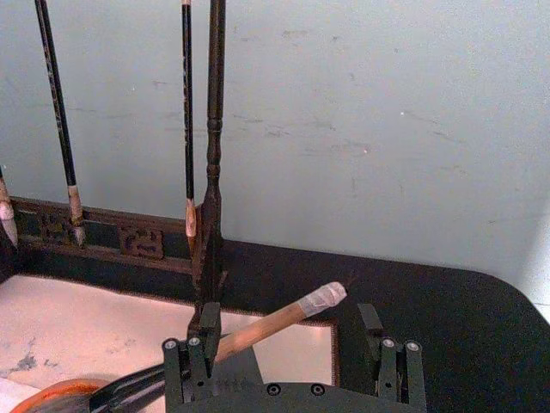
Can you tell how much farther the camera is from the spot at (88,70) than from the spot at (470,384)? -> Roughly 14.3 cm
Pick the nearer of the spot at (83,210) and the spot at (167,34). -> The spot at (83,210)
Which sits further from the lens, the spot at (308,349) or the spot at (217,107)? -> The spot at (308,349)
